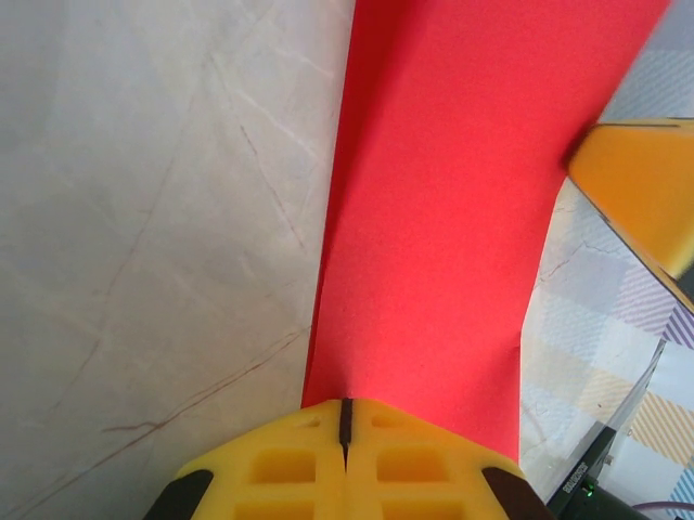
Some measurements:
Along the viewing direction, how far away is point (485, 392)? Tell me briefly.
From where the picture was taken, point (485, 392) is about 14.4 centimetres away.
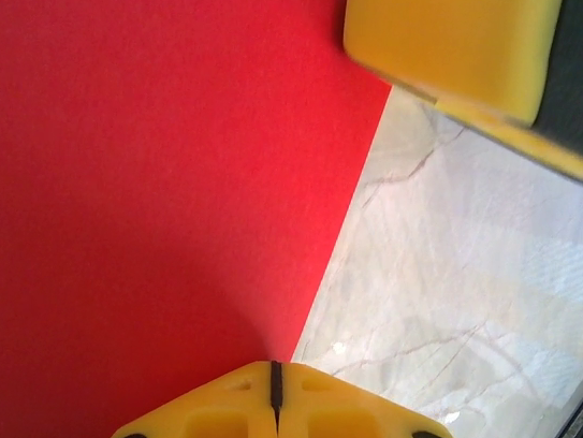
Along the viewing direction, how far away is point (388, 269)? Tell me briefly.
From where the picture was taken, point (388, 269) is about 11.7 centimetres away.
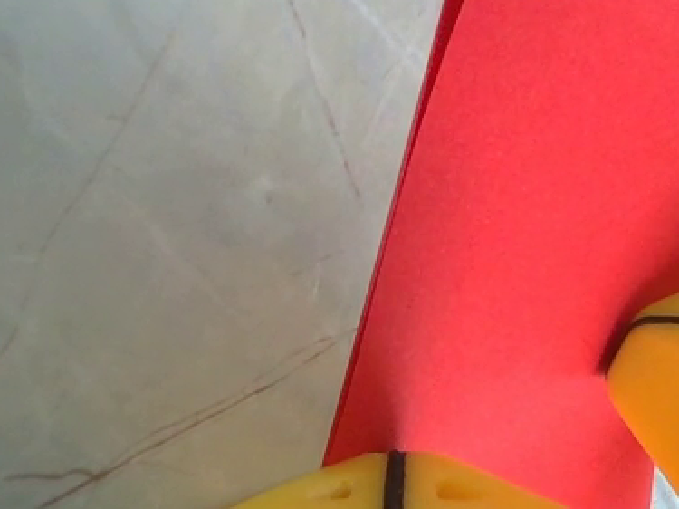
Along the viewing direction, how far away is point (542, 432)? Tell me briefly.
From where the picture was taken, point (542, 432) is about 12.2 centimetres away.
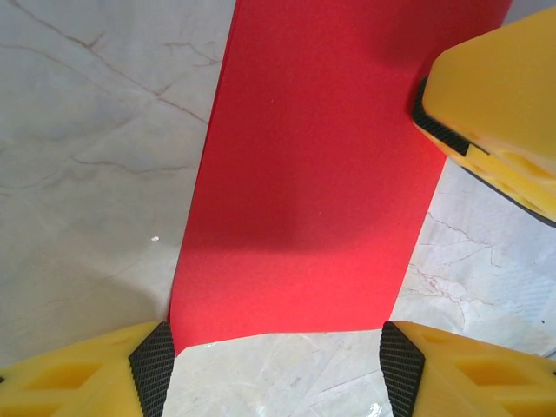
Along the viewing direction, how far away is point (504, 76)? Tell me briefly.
From where the picture was taken, point (504, 76) is about 7.2 centimetres away.
